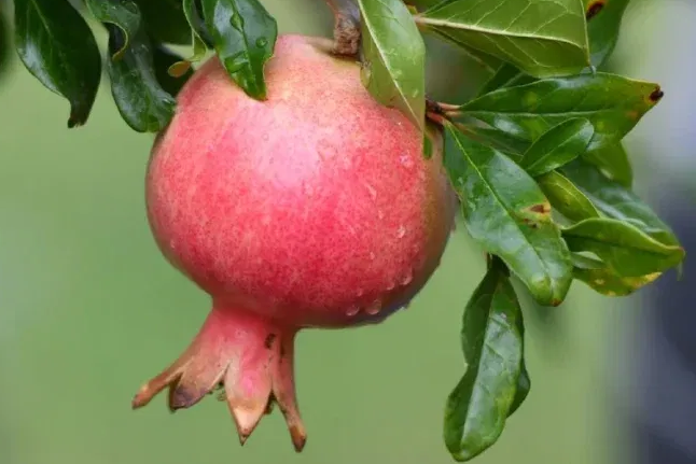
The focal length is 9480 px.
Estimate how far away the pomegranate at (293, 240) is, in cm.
236.6
